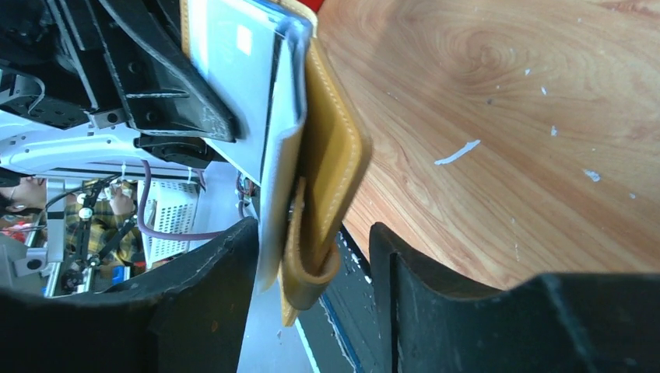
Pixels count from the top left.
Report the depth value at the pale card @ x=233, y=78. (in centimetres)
Approx. 15.8 cm.
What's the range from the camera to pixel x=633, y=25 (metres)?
Approx. 0.134 m.
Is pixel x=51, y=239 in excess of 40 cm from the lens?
Yes.
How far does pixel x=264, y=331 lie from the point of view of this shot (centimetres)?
Approx. 43.3 cm.
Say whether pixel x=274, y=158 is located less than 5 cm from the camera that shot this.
No.
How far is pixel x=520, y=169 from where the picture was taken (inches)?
Approx. 6.6 in.
